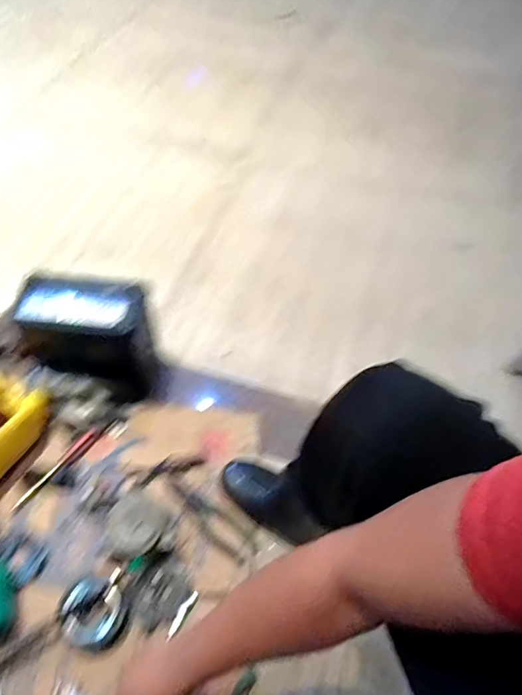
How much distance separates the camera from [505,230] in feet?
5.445

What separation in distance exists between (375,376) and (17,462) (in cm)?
68.3

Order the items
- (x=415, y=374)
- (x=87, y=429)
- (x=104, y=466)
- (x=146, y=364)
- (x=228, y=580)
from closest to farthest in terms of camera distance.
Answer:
1. (x=415, y=374)
2. (x=228, y=580)
3. (x=104, y=466)
4. (x=87, y=429)
5. (x=146, y=364)

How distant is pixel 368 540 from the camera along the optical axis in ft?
1.146

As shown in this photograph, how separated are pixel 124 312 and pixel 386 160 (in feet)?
3.921

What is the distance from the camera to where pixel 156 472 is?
0.830 m

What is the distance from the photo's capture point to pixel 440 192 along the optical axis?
163.8 cm

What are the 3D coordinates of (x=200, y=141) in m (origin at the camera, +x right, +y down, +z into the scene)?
(-0.232, -0.738, 1.845)

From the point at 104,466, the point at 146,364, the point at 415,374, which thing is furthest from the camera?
the point at 146,364

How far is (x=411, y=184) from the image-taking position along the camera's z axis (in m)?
1.667

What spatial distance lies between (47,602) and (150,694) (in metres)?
0.340

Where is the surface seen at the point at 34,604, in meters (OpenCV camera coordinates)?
(-0.366, 0.415, 0.681)

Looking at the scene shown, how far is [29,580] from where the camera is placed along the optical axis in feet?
2.303

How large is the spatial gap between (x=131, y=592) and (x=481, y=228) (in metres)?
1.563

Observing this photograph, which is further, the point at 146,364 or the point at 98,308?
the point at 146,364

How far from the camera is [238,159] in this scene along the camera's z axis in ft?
6.001

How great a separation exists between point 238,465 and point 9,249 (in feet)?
6.968

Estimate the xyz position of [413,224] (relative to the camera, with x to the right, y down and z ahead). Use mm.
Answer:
(512, -404, 1727)

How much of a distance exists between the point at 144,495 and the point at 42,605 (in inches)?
9.27

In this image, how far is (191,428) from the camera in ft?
3.038

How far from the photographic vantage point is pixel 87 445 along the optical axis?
2.844ft

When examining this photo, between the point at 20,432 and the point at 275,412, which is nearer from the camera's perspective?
the point at 20,432
